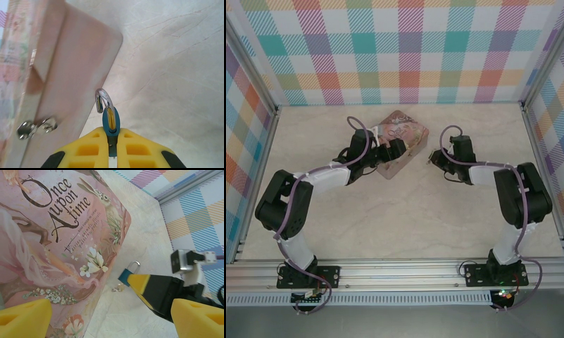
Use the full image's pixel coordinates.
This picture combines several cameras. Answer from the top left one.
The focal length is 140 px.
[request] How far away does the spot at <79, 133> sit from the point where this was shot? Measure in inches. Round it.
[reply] 8 in
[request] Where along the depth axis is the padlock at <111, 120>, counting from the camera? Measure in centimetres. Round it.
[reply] 9 cm
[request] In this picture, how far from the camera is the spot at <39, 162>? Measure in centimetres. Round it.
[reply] 17 cm
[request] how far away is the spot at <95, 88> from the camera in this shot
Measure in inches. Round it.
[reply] 7 in
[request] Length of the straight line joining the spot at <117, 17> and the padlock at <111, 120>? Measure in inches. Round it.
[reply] 5 in
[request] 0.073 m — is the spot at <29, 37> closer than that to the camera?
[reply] No
